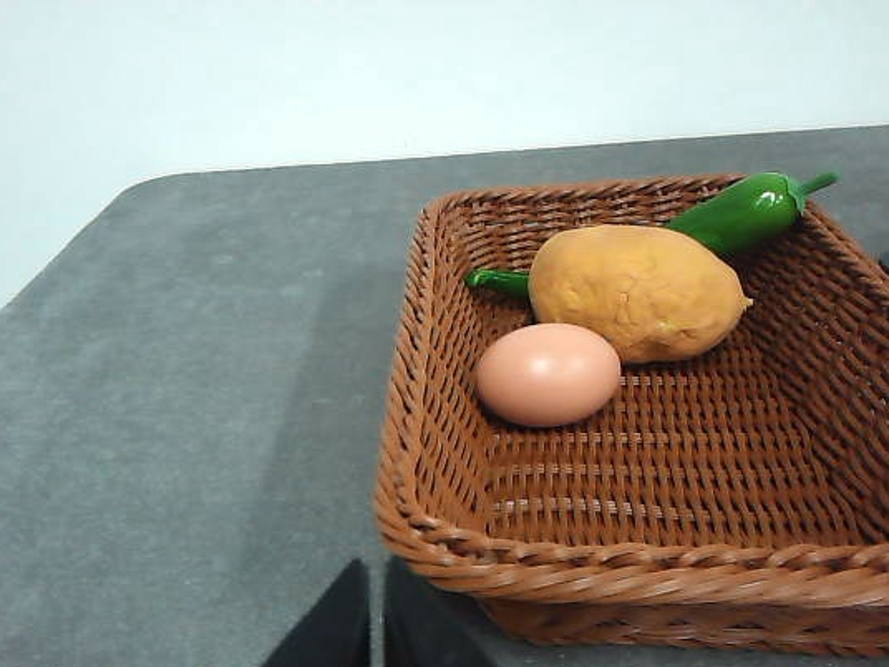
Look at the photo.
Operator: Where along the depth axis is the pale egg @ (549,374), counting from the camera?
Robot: About 30.1 centimetres from the camera.
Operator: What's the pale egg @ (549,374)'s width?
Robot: About 6.0 centimetres, judging by the image.
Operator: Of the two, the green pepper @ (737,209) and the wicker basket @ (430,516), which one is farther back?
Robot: The farther one is the green pepper.
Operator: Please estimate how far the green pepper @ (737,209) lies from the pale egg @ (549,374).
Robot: Around 14.4 centimetres.
